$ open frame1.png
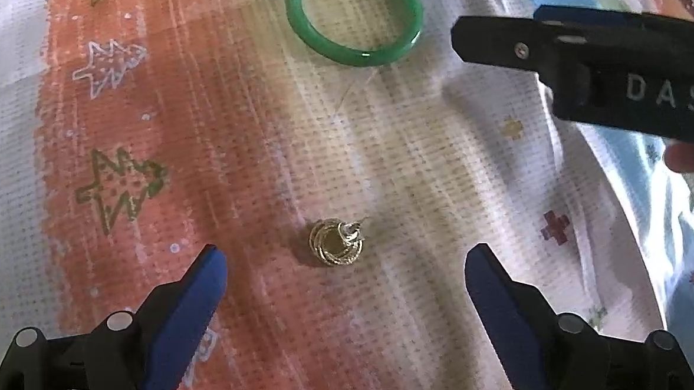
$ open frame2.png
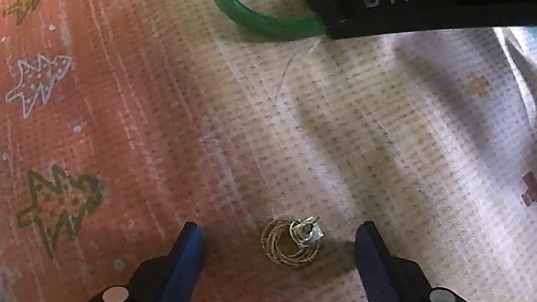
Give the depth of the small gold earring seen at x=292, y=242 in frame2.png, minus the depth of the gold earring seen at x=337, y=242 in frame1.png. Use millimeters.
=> -24 mm
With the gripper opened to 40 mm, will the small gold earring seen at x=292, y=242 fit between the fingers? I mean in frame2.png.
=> Yes
